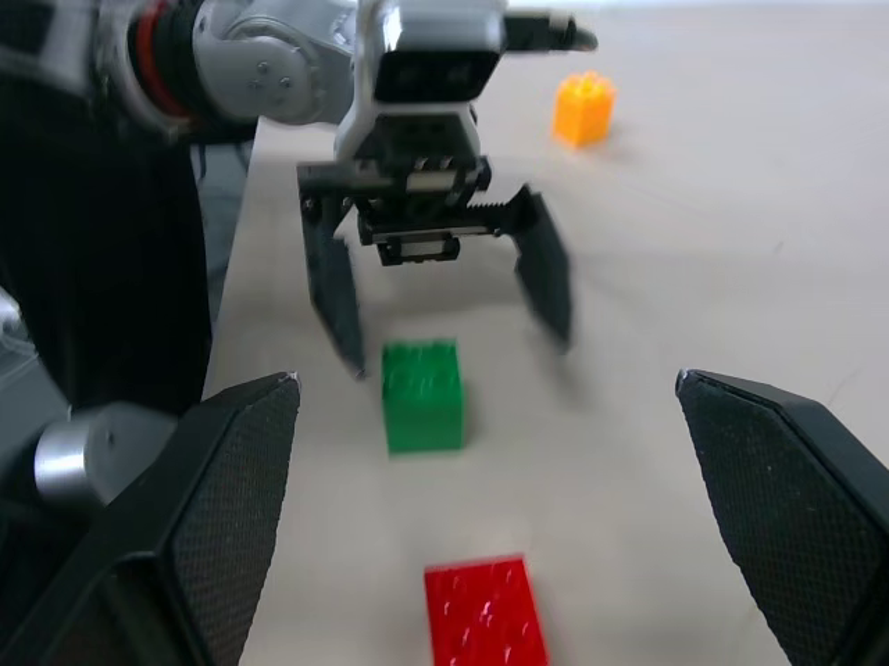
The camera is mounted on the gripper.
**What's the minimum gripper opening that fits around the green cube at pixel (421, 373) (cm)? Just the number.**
2.9

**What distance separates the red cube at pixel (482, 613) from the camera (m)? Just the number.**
0.148

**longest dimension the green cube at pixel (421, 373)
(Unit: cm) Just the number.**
4.3

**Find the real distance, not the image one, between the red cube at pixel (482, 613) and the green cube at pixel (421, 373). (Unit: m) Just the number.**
0.085

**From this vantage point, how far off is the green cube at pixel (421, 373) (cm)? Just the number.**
20.4

